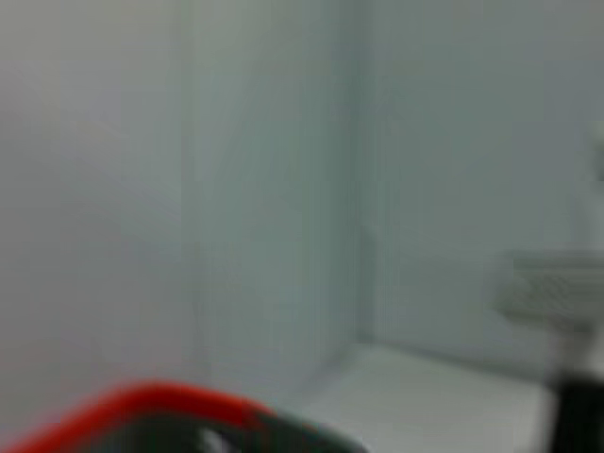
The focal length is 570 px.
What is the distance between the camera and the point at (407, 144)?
82.9 cm
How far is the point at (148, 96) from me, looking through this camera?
51.1 cm
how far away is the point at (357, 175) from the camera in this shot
87.6 cm
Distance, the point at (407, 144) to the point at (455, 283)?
21.7 cm
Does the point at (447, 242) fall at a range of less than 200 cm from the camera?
yes
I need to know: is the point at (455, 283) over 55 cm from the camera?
yes
